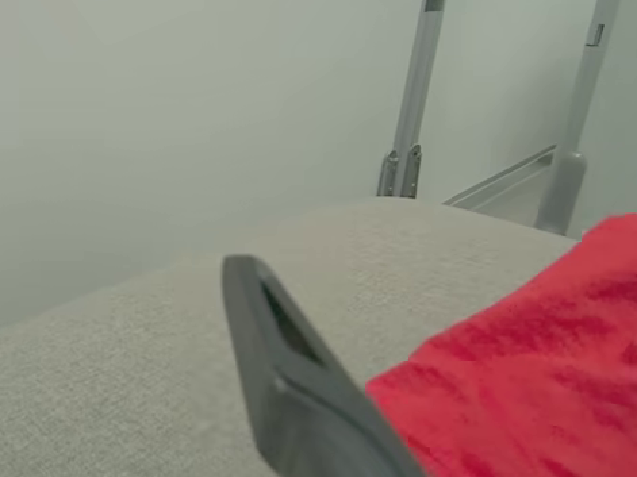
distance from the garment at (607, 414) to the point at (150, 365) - 20 centimeters
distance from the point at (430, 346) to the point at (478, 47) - 115 centimeters
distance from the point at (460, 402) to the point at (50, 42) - 53 centimeters
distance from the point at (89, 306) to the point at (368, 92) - 84 centimeters
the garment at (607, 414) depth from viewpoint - 31 centimeters
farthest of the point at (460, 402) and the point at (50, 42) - the point at (50, 42)
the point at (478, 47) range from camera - 139 centimeters
